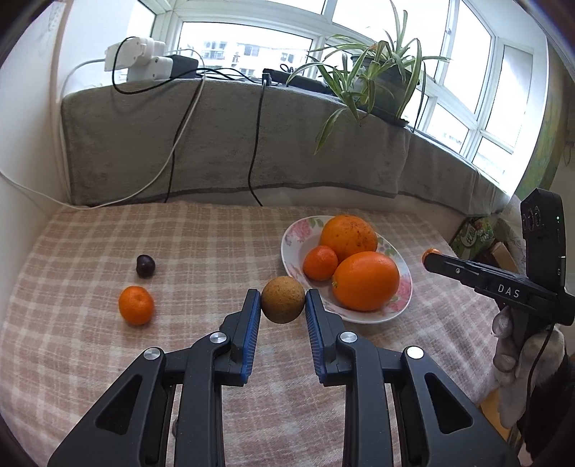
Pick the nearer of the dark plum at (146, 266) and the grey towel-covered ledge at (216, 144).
the dark plum

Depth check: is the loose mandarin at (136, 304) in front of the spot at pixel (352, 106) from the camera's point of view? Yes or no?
yes

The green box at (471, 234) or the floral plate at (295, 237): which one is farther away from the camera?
the green box

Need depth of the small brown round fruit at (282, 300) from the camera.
about 11.1 centimetres

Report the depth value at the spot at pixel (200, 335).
about 18.3 centimetres

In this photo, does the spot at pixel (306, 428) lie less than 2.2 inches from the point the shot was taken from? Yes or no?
no

